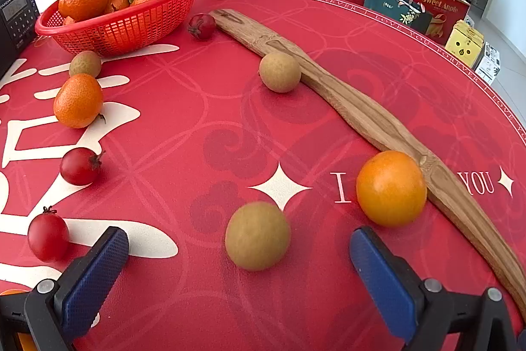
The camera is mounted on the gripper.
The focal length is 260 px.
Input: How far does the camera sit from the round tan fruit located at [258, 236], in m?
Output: 0.090 meters
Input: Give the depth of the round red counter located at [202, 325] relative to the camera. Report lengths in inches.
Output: 3.6 inches
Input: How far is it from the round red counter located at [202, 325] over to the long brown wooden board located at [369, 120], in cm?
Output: 14.3 centimeters
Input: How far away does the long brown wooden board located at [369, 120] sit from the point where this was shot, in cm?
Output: 14.6 centimeters
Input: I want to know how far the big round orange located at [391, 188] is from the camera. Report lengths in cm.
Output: 9.4 centimeters
